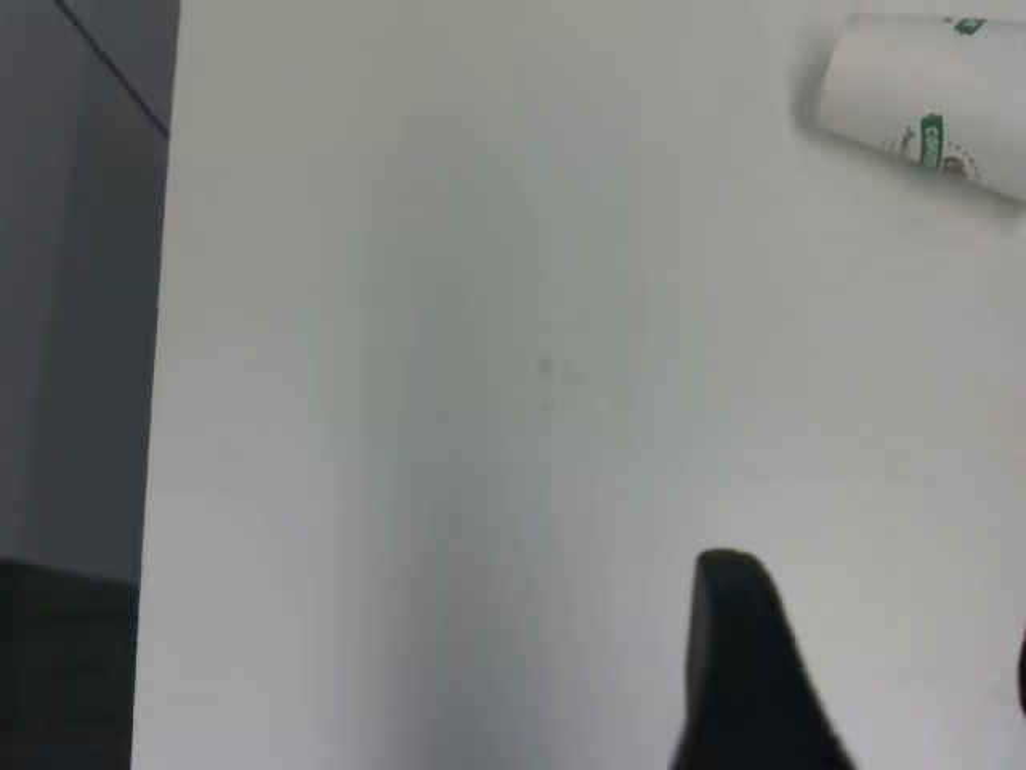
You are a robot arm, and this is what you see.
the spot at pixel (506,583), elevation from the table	0.0 inches
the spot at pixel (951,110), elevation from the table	3.0 inches
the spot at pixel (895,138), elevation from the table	1.5 inches
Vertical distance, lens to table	20.1 inches
